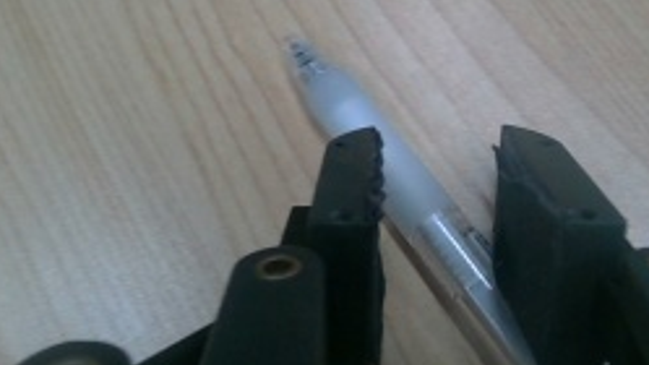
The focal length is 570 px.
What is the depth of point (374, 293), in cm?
7.5
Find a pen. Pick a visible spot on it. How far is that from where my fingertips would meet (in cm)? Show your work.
Where the fingertips would meet: pixel (434, 175), depth ≈ 11.2 cm
Pen: pixel (447, 243), depth ≈ 10.8 cm
Ahead = object depth − fingertip depth = 10.8 − 11.2 = -0.4 cm
Right of the fingertips ≈ 0.2 cm
Down from the fingertips ≈ 1.3 cm
Distance = √(ahead² + right² + down²) = √((-0.4)² + 0.2² + 1.3²) = 1.4 cm
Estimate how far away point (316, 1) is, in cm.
13.8
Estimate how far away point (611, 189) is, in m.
0.111
